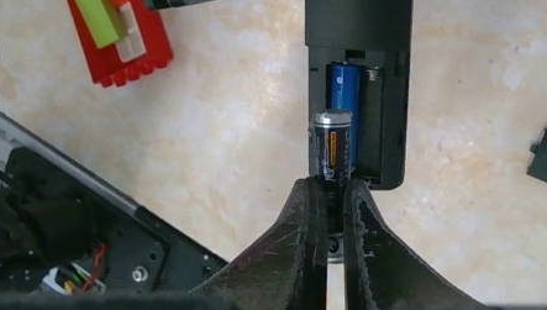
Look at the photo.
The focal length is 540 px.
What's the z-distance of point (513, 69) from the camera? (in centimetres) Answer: Roughly 35.0 cm.
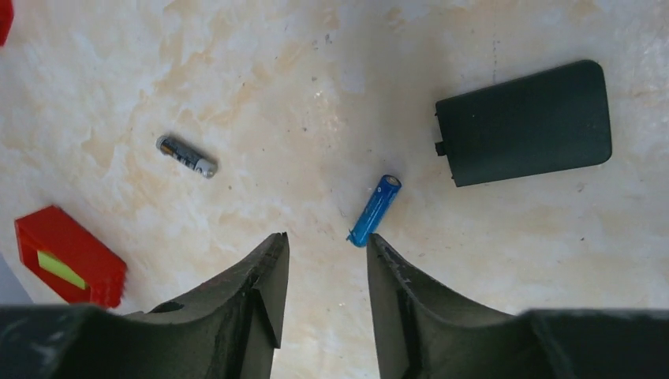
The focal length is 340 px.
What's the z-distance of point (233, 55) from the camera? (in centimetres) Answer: Roughly 17.6 cm.
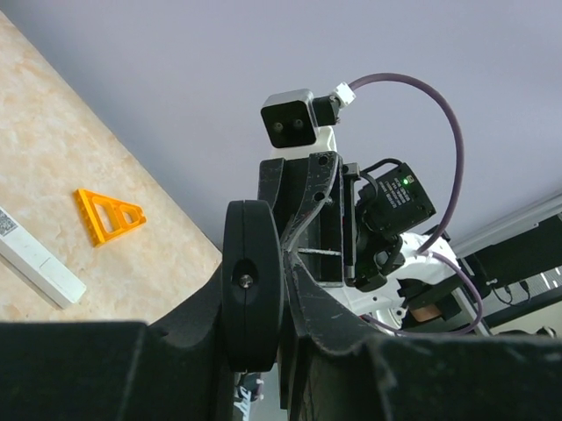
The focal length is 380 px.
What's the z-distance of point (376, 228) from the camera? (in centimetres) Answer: Roughly 35.8 cm.
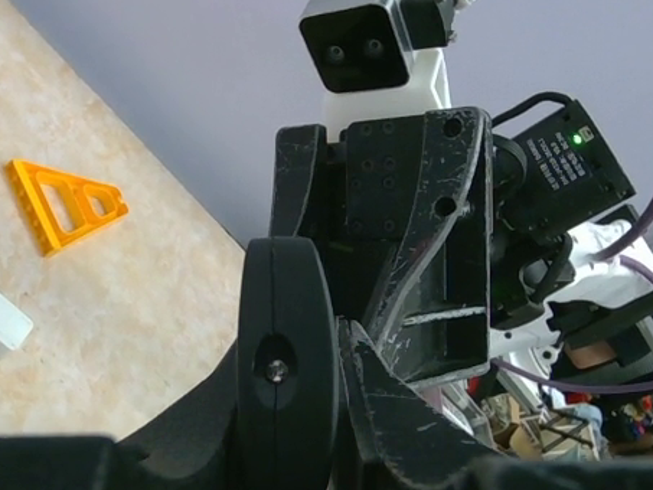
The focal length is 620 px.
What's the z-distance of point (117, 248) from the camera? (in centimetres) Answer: Roughly 65.3 cm.
